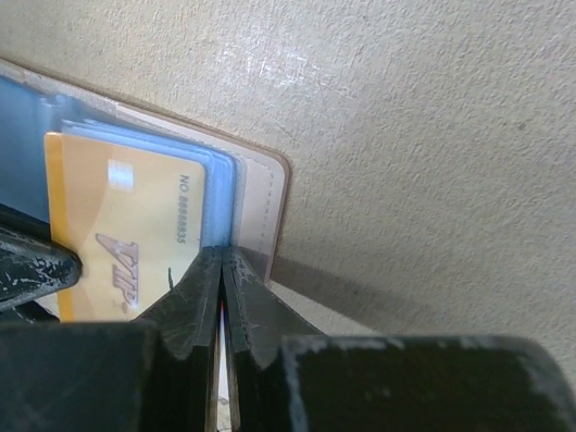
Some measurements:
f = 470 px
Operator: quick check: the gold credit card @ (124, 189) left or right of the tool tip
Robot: Left.
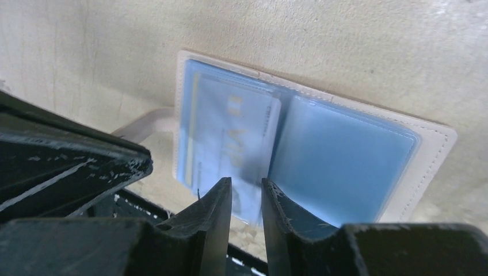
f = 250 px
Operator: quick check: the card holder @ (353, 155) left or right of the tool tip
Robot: Right.
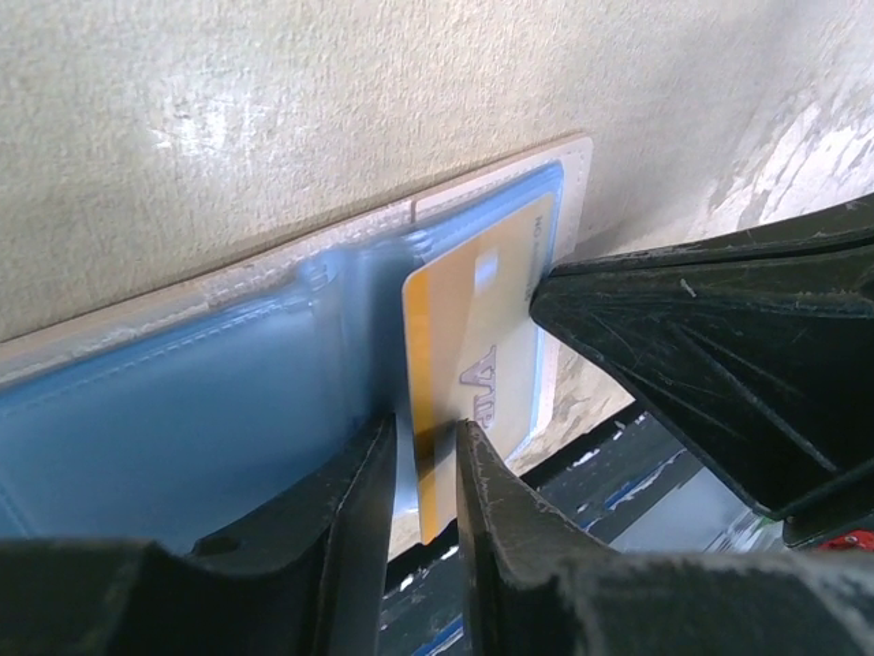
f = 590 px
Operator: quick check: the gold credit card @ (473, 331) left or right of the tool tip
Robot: Right.
